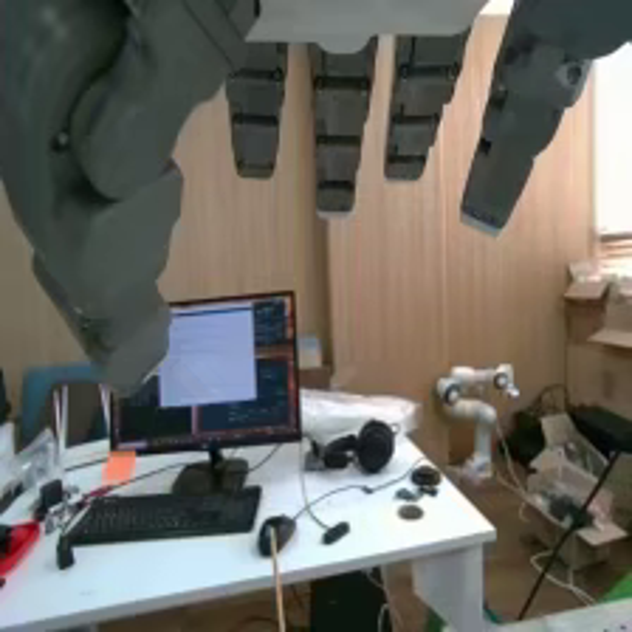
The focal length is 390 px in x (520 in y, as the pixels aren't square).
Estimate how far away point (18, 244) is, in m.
2.475
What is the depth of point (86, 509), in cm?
100.8
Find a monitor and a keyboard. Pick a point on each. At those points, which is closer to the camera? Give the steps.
Monitor: at (229, 371), depth ≈ 109.5 cm
Keyboard: at (108, 517), depth ≈ 94.1 cm
Depths: 94.1 < 109.5
Answer: keyboard
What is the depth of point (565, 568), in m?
1.884
